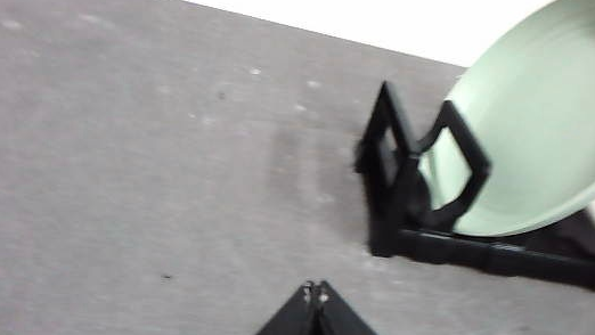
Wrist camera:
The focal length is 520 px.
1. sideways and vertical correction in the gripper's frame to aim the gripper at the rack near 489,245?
right: 11.8 centimetres, then down: 8.4 centimetres
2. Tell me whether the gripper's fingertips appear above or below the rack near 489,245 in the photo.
below
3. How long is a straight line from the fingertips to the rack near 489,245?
~24.9 centimetres
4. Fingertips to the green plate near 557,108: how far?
~29.4 centimetres
